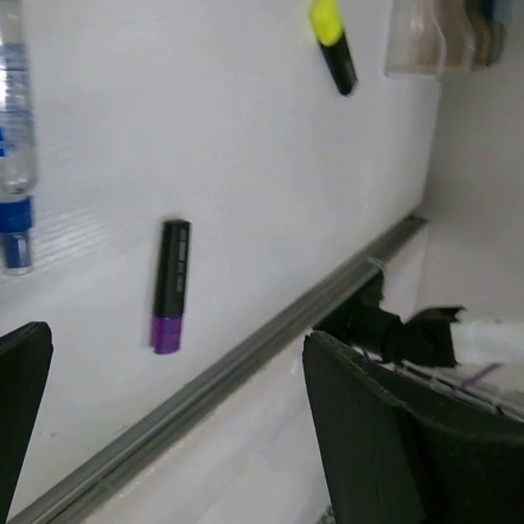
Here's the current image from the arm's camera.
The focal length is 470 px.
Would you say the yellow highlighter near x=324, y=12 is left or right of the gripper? Right, I think.
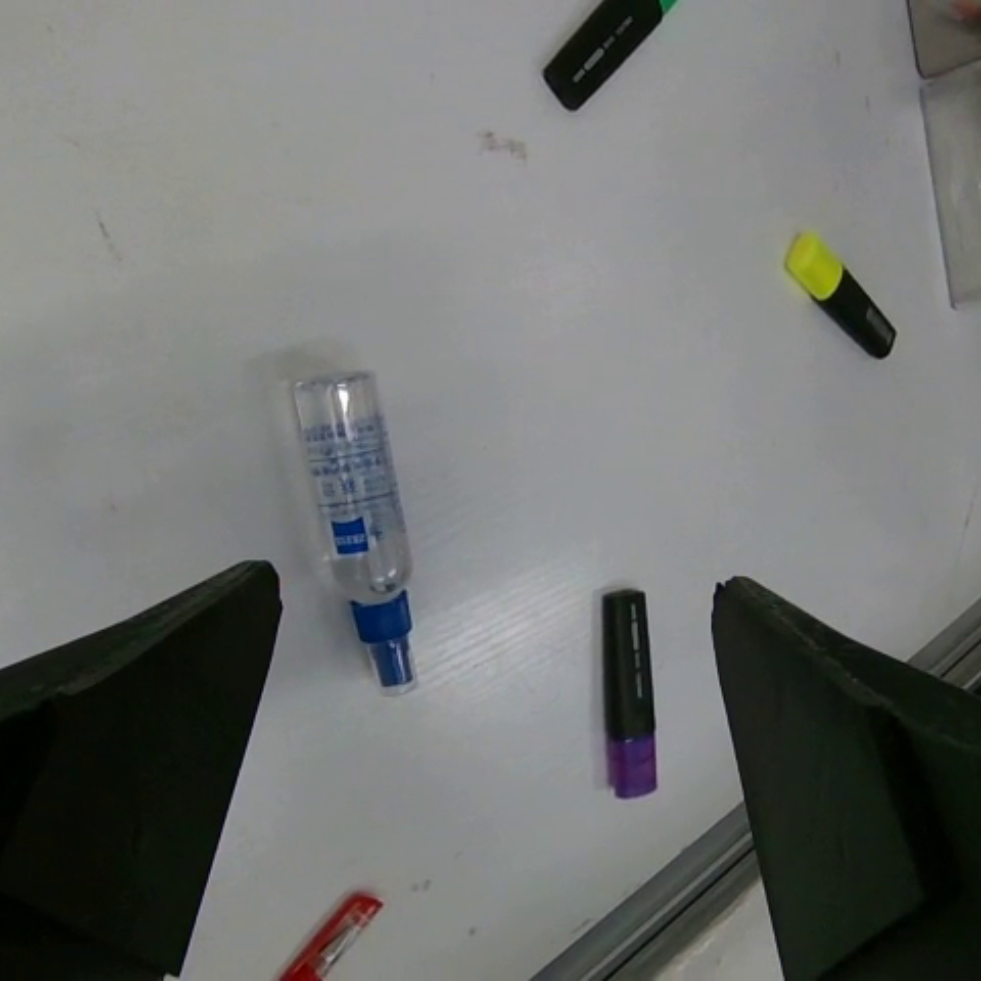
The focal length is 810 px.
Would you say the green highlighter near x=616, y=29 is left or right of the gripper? Right, I think.
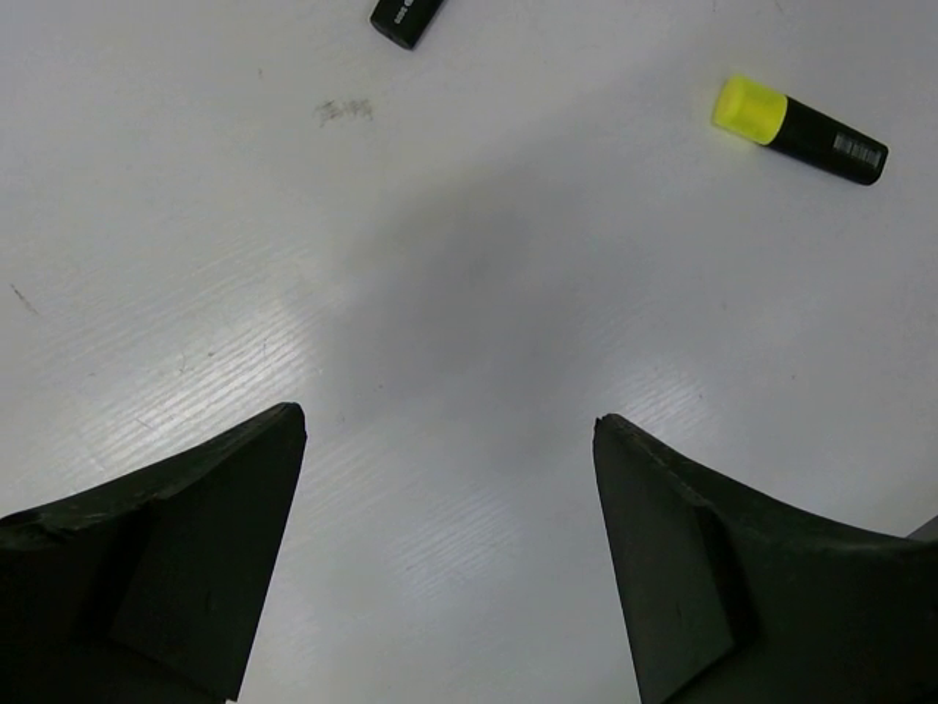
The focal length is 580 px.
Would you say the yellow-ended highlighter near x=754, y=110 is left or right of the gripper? Right, I think.
